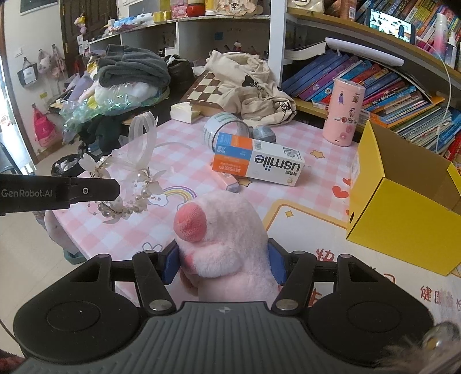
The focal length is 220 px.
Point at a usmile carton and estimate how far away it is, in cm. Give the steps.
Location: (259, 165)
Opposite edges: (213, 149), (303, 167)
Apparent span = sqrt((303 - 213)^2 + (167 - 149)^2) = 92 px
Actual span ≈ 15.0 cm
Depth = focal length * actual span / apparent span = 220 * 15.0 / 92 = 35.9 cm
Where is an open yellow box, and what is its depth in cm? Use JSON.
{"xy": [403, 224], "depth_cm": 20.9}
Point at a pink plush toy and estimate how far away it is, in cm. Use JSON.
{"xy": [225, 230], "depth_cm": 11.6}
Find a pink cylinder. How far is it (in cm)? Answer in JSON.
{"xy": [344, 112], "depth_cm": 43.1}
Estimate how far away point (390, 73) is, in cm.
40.7
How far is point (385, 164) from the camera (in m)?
0.36
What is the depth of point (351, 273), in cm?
7.6
